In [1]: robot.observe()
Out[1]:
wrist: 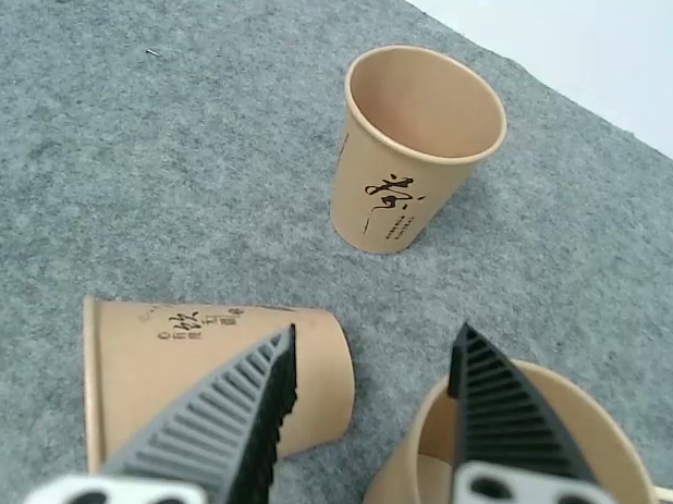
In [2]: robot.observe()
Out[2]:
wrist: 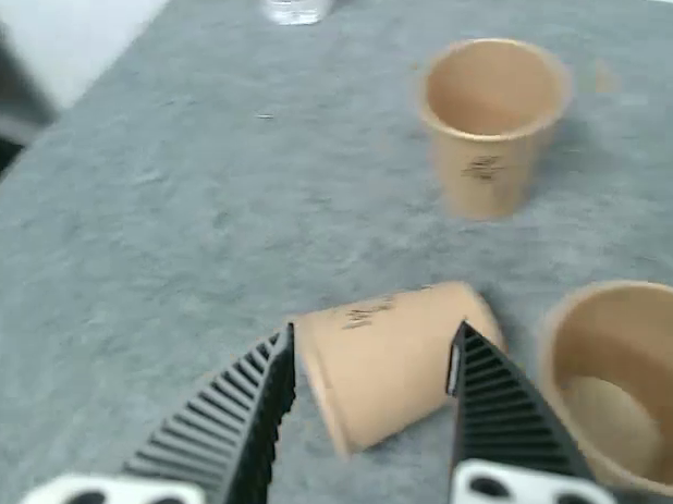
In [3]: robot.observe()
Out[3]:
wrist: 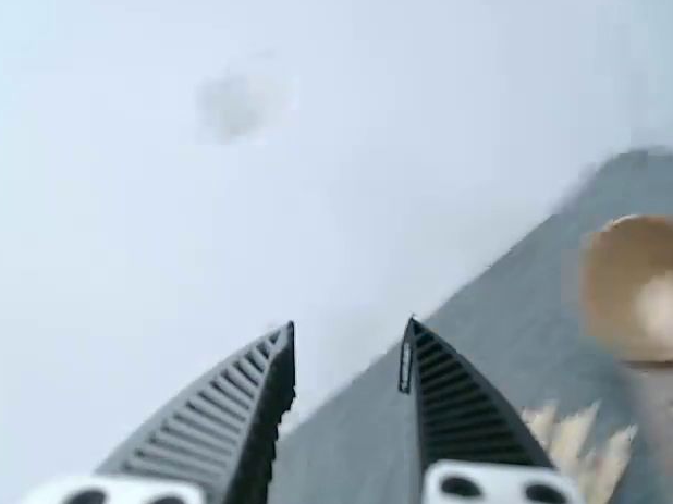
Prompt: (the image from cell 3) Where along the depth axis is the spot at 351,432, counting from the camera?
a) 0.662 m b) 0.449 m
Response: b)

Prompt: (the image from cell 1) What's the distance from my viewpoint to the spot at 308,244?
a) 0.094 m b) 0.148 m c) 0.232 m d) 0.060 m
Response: c)

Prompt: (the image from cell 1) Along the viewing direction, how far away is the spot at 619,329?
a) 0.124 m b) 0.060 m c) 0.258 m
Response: c)

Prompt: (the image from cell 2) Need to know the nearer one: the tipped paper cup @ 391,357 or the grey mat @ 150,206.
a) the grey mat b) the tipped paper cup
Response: b)

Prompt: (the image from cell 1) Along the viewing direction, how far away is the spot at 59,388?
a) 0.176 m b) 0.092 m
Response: a)

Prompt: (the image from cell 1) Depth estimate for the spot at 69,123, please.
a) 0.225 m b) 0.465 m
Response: a)

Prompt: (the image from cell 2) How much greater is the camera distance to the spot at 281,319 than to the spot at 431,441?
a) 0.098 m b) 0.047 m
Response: b)

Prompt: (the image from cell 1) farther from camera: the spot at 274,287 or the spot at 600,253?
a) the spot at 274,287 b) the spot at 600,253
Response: b)

